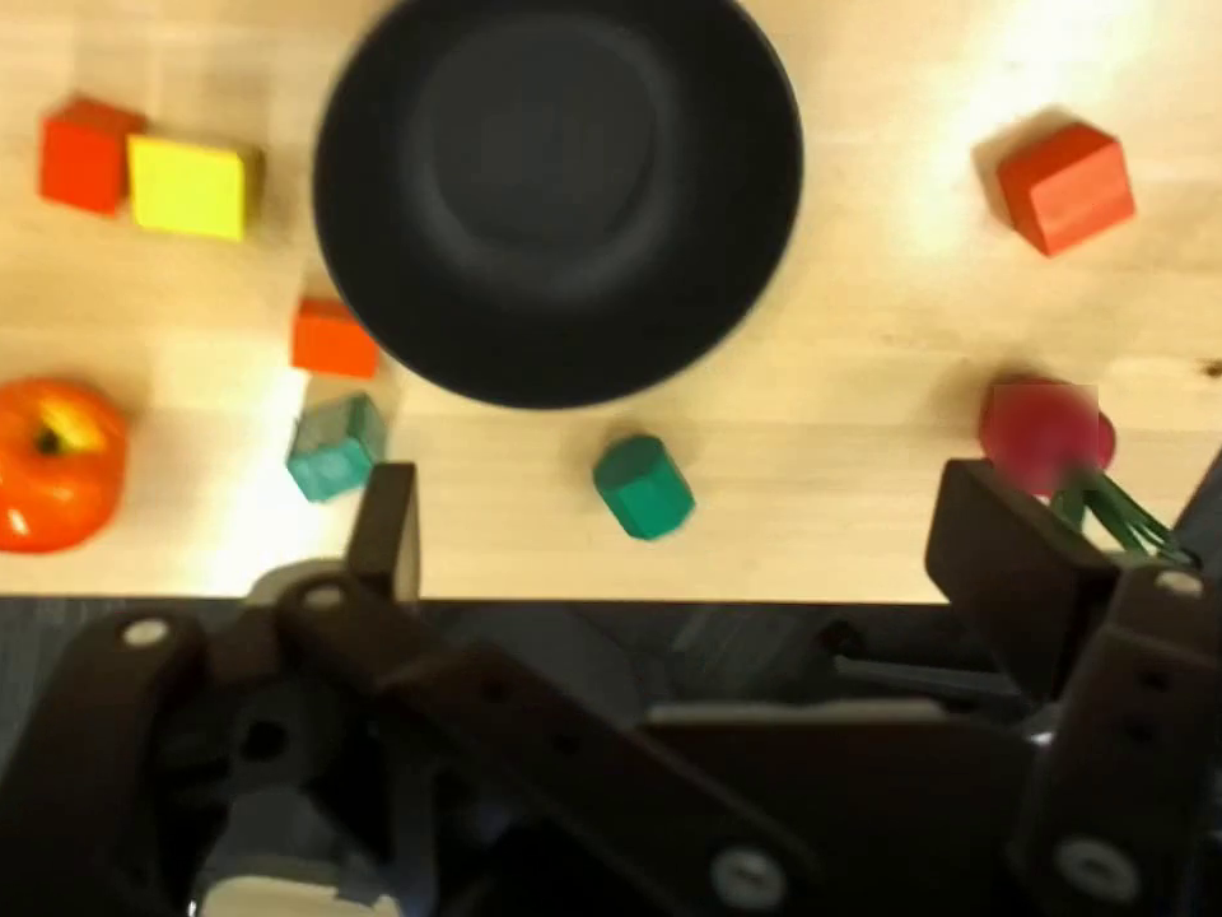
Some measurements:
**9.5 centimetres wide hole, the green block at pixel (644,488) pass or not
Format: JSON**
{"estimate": true}

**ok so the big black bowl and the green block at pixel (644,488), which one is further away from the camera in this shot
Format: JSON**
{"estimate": "green block"}

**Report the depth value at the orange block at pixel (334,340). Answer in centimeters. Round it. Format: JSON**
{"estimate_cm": 40}

